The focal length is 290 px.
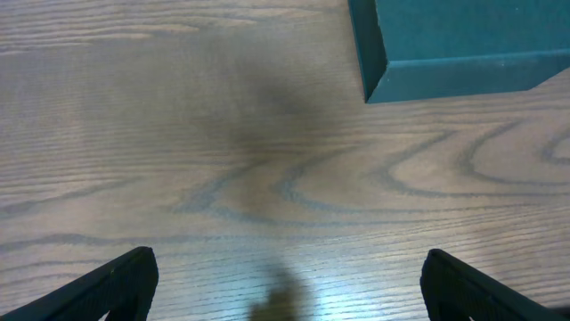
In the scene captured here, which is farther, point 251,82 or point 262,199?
point 251,82

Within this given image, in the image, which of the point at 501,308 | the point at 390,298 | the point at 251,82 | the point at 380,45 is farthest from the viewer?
the point at 251,82

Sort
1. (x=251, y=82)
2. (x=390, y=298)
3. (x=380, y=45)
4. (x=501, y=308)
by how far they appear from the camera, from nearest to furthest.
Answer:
1. (x=501, y=308)
2. (x=380, y=45)
3. (x=390, y=298)
4. (x=251, y=82)

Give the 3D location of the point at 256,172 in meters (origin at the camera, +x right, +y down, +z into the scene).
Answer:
(-0.035, 0.014, 0.323)

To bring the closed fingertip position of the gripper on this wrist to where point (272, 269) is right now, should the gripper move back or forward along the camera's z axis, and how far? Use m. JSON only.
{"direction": "forward", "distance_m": 0.204}

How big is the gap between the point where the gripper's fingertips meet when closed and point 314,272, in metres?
0.222

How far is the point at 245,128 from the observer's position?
33.5 centimetres

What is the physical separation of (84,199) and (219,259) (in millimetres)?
166

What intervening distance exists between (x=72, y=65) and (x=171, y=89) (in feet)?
0.431

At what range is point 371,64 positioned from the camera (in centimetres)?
30.9

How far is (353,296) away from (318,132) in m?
0.178

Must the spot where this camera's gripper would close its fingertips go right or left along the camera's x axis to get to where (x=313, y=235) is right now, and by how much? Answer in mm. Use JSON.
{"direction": "right", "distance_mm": 29}

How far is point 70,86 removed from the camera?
0.348m

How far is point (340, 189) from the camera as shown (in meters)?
0.318

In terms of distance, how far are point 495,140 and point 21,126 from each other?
554 mm

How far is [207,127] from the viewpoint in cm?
33.5

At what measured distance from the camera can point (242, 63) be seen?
35.4 cm

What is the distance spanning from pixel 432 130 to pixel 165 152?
30.8 cm

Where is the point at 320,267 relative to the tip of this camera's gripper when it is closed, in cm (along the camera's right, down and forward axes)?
(3.5, 7.7, 20.5)

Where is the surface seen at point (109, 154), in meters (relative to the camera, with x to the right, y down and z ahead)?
(-0.204, -0.006, 0.328)

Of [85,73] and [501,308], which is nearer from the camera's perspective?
[501,308]

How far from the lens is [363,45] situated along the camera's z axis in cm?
33.2

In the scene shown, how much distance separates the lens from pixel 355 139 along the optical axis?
33.2 cm

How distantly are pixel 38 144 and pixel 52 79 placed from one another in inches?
3.22

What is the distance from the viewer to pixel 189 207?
314 millimetres

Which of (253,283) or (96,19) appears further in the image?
(96,19)

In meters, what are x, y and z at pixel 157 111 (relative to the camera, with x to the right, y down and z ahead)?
(-0.153, -0.057, 0.340)
